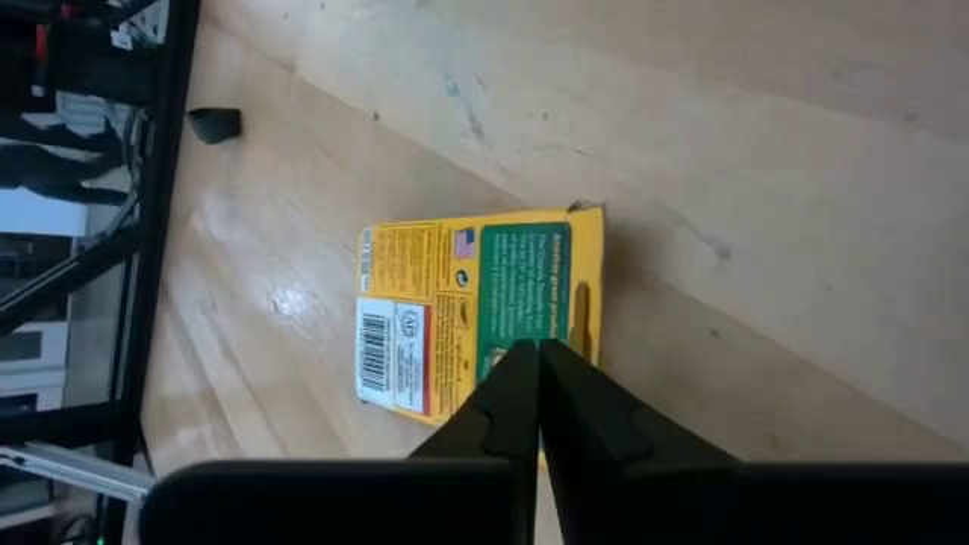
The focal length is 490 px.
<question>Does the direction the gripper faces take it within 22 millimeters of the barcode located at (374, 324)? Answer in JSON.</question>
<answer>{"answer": false}</answer>
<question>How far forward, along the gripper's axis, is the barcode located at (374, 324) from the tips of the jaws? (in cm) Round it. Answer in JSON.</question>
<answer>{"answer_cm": 5}</answer>
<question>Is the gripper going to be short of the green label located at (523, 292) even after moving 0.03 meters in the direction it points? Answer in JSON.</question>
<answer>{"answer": false}</answer>
